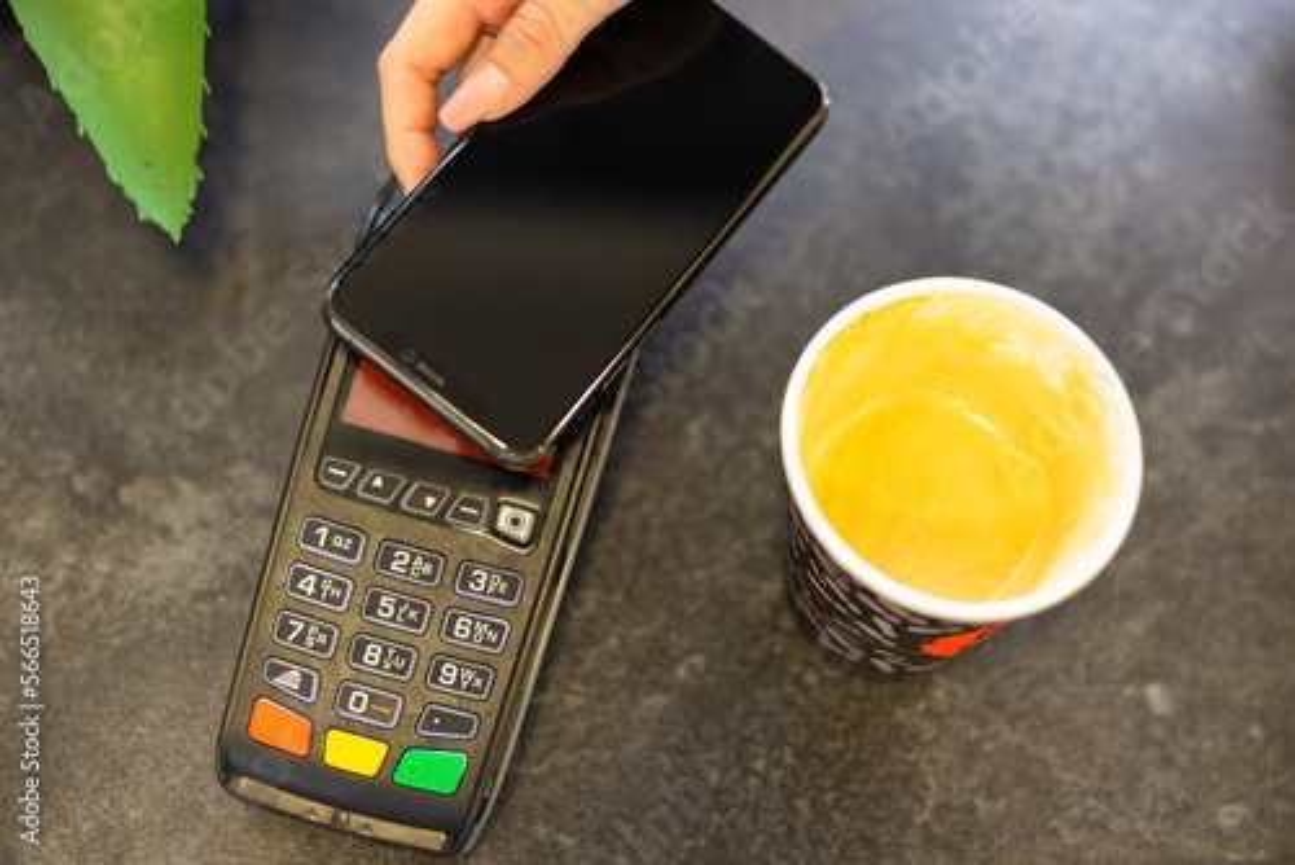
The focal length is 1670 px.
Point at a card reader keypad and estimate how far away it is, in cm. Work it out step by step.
Location: (384, 648)
Endpoints: (363, 775), (402, 483)
Apparent span = sqrt((402 - 363)^2 + (775 - 483)^2) = 295 px
Actual span: about 7.7 cm
Depth = focal length * actual span / apparent span = 1670 * 7.7 / 295 = 43.6 cm
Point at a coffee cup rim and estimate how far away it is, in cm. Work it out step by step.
Location: (900, 589)
Endpoints: (799, 361), (1114, 552)
Apparent span = sqrt((1114 - 799)^2 + (552 - 361)^2) = 368 px
Actual span: about 8.3 cm
Depth = focal length * actual span / apparent span = 1670 * 8.3 / 368 = 37.7 cm
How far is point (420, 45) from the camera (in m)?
0.47
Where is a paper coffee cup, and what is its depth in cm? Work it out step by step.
Location: (951, 470)
Endpoints: (848, 656), (1039, 304)
Apparent span = sqrt((1039 - 848)^2 + (656 - 304)^2) = 400 px
Actual span: about 10.1 cm
Depth = focal length * actual span / apparent span = 1670 * 10.1 / 400 = 42.2 cm
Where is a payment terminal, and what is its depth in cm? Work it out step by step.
Location: (400, 615)
Endpoints: (337, 827), (451, 433)
Apparent span = sqrt((451 - 337)^2 + (827 - 433)^2) = 410 px
Actual span: about 10.7 cm
Depth = focal length * actual span / apparent span = 1670 * 10.7 / 410 = 43.6 cm
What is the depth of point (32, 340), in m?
0.47
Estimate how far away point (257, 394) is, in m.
0.47
